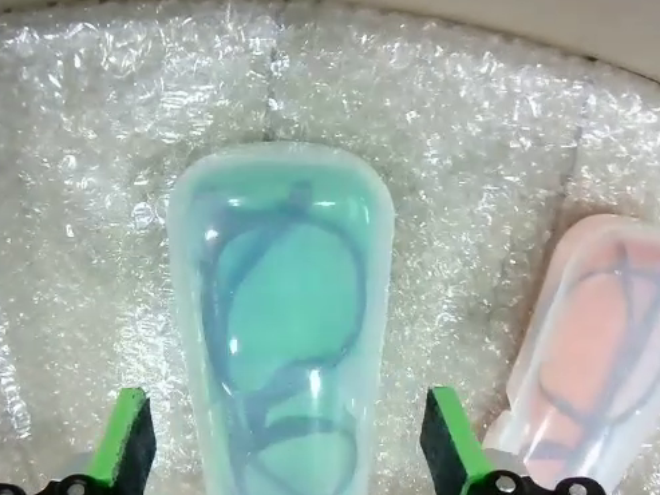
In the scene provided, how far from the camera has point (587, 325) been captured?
0.138 m

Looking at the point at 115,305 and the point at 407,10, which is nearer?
the point at 407,10

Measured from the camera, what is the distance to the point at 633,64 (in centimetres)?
10.3

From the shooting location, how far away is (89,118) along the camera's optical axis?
134mm

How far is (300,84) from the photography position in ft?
0.423

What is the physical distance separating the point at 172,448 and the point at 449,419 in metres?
0.121

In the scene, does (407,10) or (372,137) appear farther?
(372,137)

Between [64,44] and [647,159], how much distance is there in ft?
0.584

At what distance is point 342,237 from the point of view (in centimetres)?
13.3

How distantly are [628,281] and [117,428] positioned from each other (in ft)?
0.507

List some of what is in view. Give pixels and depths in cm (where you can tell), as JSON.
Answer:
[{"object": "mint green oval case", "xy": [280, 351], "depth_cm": 14.1}, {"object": "see-through pink oval case", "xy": [609, 351]}]

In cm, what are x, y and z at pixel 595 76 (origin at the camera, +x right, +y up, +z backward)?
(7.4, 4.9, -11.7)

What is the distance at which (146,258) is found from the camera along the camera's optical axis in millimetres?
150

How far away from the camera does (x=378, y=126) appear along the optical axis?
0.439 ft

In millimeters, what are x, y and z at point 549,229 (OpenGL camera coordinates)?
(69, 6, -141)

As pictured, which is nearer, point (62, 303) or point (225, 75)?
point (225, 75)

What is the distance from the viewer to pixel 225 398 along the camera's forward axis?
0.148 metres

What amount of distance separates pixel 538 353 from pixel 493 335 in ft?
0.057
